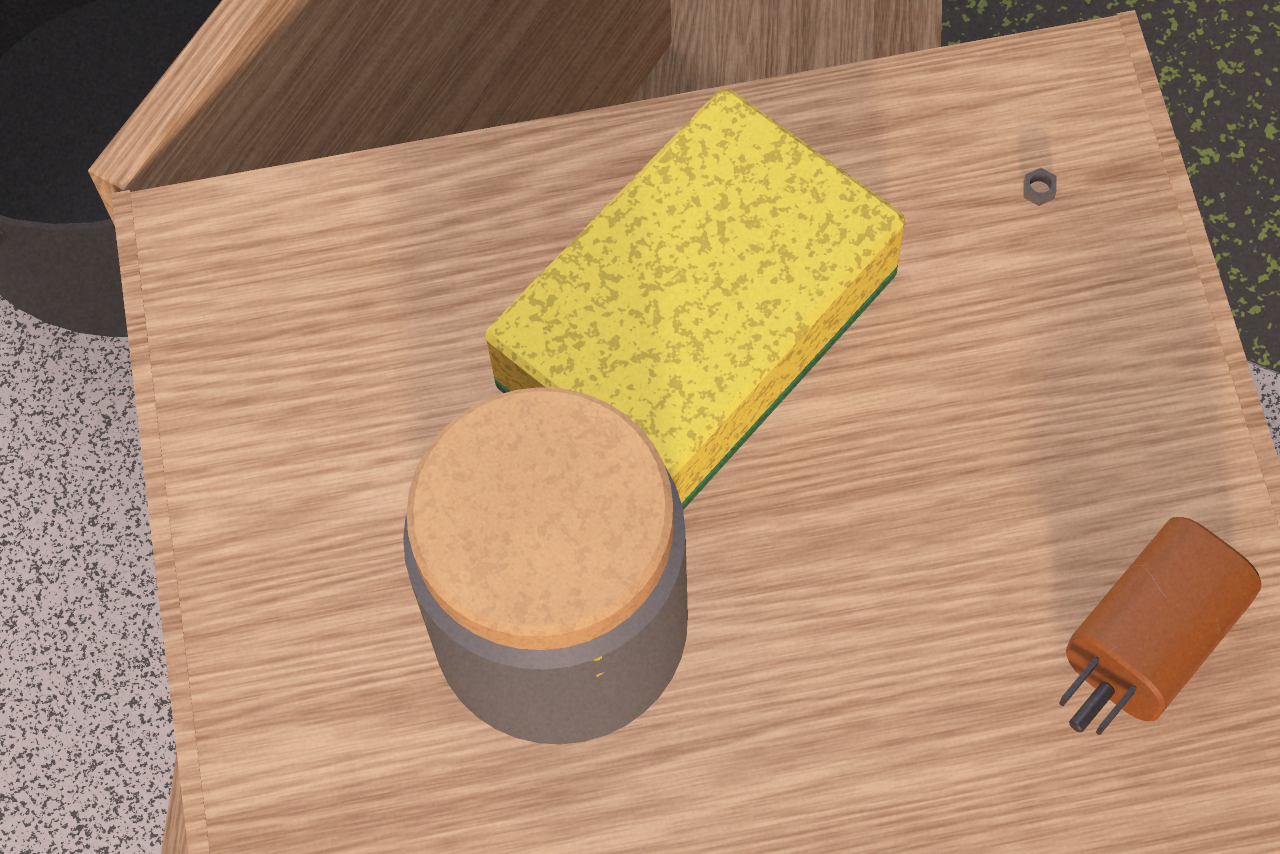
closer: the spot at (x=82, y=75) or the nut at (x=1043, y=178) = nut at (x=1043, y=178)
closer: the jar at (x=549, y=564) or the sponge at (x=705, y=287) = jar
closer: the spot at (x=1132, y=233) or the spot at (x=30, y=102) = spot at (x=1132, y=233)
closer: the plug at (x=1159, y=623) or the spot at (x=101, y=255) = plug at (x=1159, y=623)
closer: the spot at (x=366, y=580) or the spot at (x=45, y=107) = spot at (x=366, y=580)
real distance the nut at (x=1043, y=178) to the sponge at (x=705, y=287) (millimetres) = 123
